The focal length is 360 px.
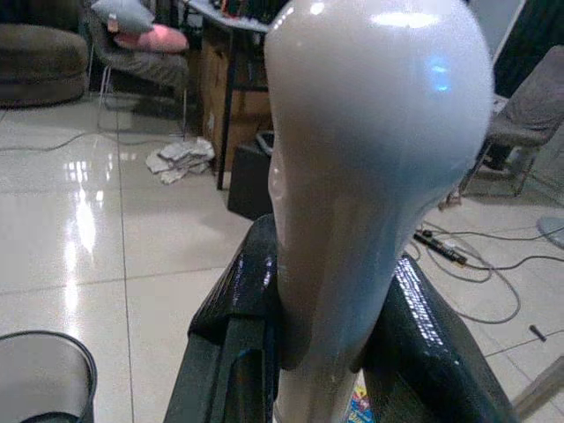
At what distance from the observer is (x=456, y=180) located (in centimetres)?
7.4

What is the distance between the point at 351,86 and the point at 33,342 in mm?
723

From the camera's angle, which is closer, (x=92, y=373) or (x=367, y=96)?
(x=367, y=96)

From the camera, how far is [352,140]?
64 millimetres

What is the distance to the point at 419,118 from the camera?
0.06m

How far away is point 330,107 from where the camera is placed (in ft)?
0.21

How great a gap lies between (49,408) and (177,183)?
0.95m

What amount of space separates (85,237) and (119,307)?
32.2 cm

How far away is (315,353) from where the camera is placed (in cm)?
6.7

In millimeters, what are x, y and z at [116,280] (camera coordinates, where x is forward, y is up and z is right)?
(1019, -195, -480)

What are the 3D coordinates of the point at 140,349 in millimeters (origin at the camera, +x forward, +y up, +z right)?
(869, -333, -352)

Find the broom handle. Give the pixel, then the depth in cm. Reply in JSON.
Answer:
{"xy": [370, 131], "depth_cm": 6.3}

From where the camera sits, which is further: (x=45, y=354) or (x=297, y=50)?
(x=45, y=354)

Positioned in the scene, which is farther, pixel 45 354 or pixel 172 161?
pixel 172 161

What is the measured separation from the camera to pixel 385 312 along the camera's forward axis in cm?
6.8

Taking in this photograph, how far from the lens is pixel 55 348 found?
60.6 centimetres

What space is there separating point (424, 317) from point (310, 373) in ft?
0.08

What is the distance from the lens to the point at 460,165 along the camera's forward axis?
0.238 ft
